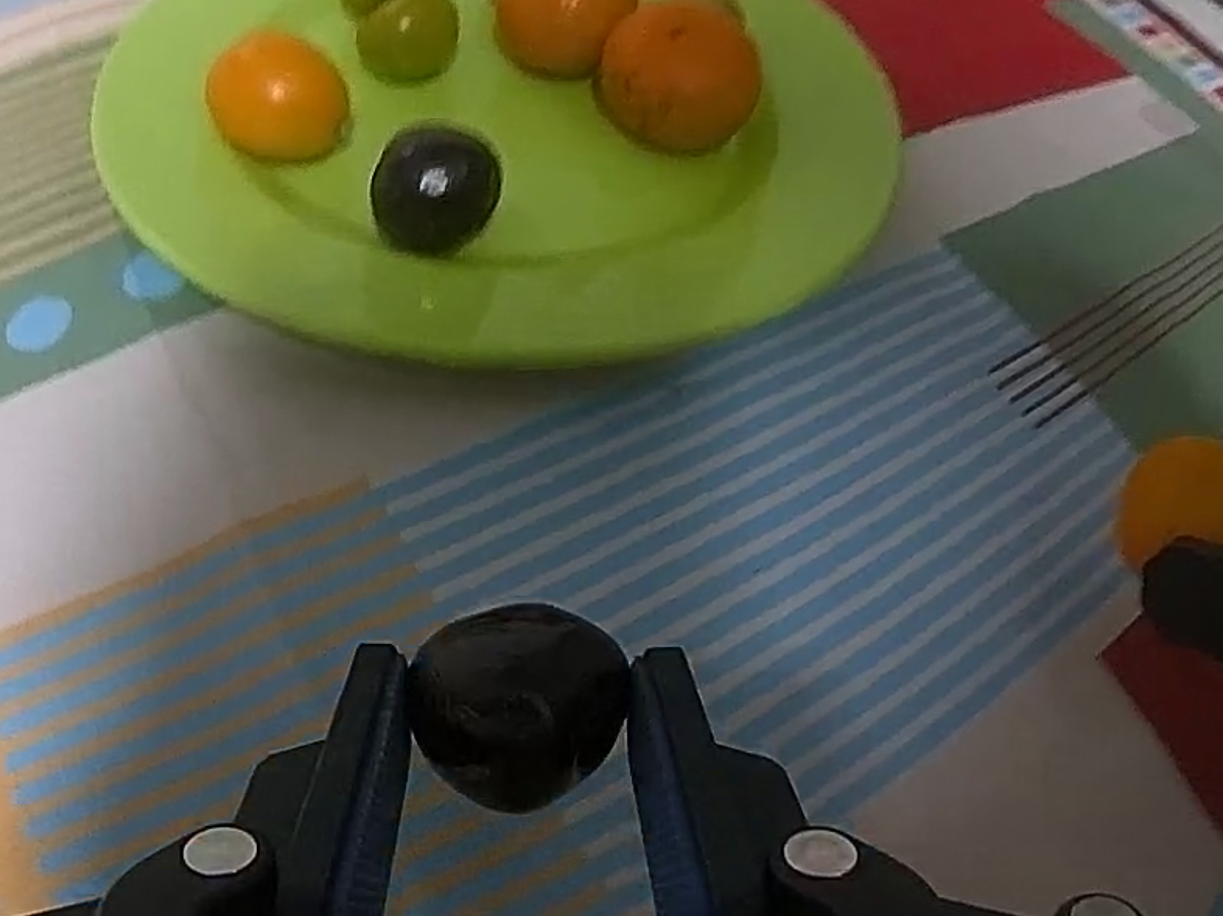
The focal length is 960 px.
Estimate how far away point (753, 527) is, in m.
0.18
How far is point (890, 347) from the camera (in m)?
0.22
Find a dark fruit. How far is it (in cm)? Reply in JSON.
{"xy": [515, 699], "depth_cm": 10.6}
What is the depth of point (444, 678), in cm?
10.7
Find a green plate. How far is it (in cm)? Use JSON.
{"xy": [610, 249], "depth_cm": 21.8}
